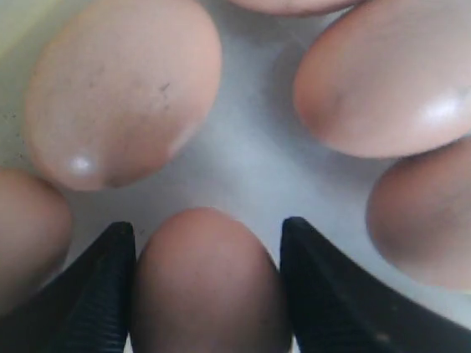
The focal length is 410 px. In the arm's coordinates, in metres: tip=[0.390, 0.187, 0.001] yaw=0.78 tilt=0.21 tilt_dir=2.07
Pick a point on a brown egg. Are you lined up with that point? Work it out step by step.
Brown egg: pixel (209, 294)
Going straight down, the gripper lands at: (207, 252)
Gap right in the picture ≈ -0.002 m
Gap up in the picture ≈ 0.002 m
Picture right, in the arm's axes = (cos(yaw), sin(yaw)) = (cos(0.78), sin(0.78)) = (0.711, 0.703)
Picture up, in the arm's axes = (-sin(yaw), cos(yaw)) = (-0.703, 0.711)
Move = gap right · picture right + gap up · picture up = -0.002 · (0.711, 0.703) + 0.002 · (-0.703, 0.711) = (-0.003, 0.000) m
New position = tip + move = (0.390, 0.187) + (-0.003, 0.000) = (0.387, 0.187) m
Distance to move = √((-0.003)² + 0.000²) = 0.003 m
Lined up (within 0.02 m)? 0.003 < 0.02, so yes
